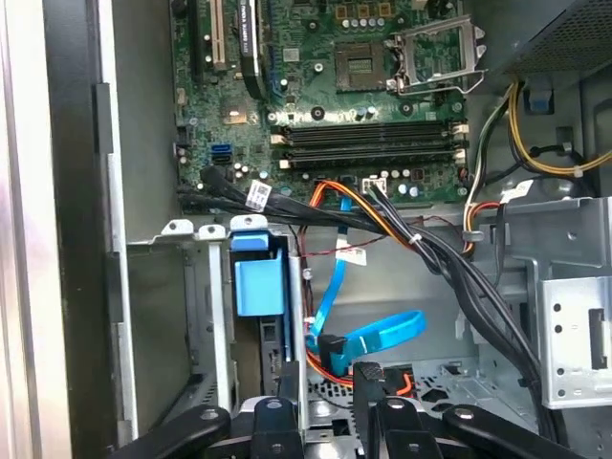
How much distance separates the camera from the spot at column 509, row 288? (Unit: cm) 32.8 cm
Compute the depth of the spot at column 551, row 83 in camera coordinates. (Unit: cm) 31.6 cm
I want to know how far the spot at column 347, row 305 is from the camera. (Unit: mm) 339 mm
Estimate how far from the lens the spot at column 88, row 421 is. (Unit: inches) 6.4 in
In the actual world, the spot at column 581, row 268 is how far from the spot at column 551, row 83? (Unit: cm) 20.0 cm
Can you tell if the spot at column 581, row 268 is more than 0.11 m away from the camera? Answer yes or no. yes
